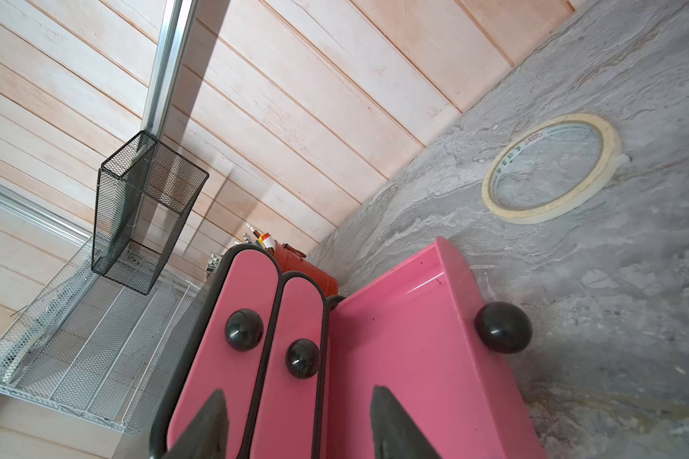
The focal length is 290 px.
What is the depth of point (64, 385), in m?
0.565
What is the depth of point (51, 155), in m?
0.659
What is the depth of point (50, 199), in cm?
75.8
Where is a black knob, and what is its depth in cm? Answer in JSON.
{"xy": [243, 327], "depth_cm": 22.0}
